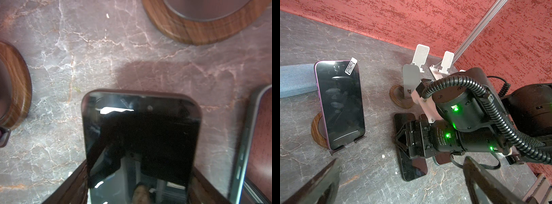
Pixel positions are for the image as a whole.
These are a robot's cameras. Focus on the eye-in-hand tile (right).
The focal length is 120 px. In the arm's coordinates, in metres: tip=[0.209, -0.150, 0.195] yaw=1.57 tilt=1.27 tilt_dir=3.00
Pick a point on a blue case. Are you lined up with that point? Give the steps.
Blue case: at (282, 81)
Spot straight below the gripper: (353, 198)
Offset right in the picture ≈ -0.192 m
Offset up in the picture ≈ 0.164 m
Picture right, in the arm's axes = (cos(yaw), sin(yaw)) = (cos(1.57), sin(1.57)) = (0.001, 1.000)
Picture up, in the arm's axes = (-sin(yaw), cos(yaw)) = (-1.000, 0.001)
Move = offset right × picture right + offset up × picture up = -0.192 × (0.001, 1.000) + 0.164 × (-1.000, 0.001) = (-0.164, -0.192) m
Target = tip + move = (0.209, -0.150) + (-0.164, -0.192) = (0.045, -0.342) m
Distance to move = √((-0.164)² + (-0.192)²) = 0.253 m
Lined up (within 0.02 m)? 0.253 ≥ 0.02, so no
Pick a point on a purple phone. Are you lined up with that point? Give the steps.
Purple phone: at (340, 102)
Spot straight below the gripper: (353, 198)
Offset right in the picture ≈ -0.069 m
Offset up in the picture ≈ 0.112 m
Picture right, in the arm's axes = (cos(yaw), sin(yaw)) = (cos(1.57), sin(1.57)) = (0.001, 1.000)
Picture up, in the arm's axes = (-sin(yaw), cos(yaw)) = (-1.000, 0.001)
Move = offset right × picture right + offset up × picture up = -0.069 × (0.001, 1.000) + 0.112 × (-1.000, 0.001) = (-0.112, -0.069) m
Target = tip + move = (0.209, -0.150) + (-0.112, -0.069) = (0.097, -0.219) m
Distance to move = √((-0.112)² + (-0.069)²) = 0.132 m
Lined up (within 0.02 m)? 0.132 ≥ 0.02, so no
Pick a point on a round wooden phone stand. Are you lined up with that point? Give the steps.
Round wooden phone stand: at (316, 131)
Spot straight below the gripper: (353, 198)
Offset right in the picture ≈ -0.098 m
Offset up in the picture ≈ 0.093 m
Picture right, in the arm's axes = (cos(yaw), sin(yaw)) = (cos(1.57), sin(1.57)) = (0.001, 1.000)
Picture up, in the arm's axes = (-sin(yaw), cos(yaw)) = (-1.000, 0.001)
Move = offset right × picture right + offset up × picture up = -0.098 × (0.001, 1.000) + 0.093 × (-1.000, 0.001) = (-0.093, -0.098) m
Target = tip + move = (0.209, -0.150) + (-0.093, -0.098) = (0.116, -0.248) m
Distance to move = √((-0.093)² + (-0.098)²) = 0.135 m
Lined up (within 0.02 m)? 0.135 ≥ 0.02, so no
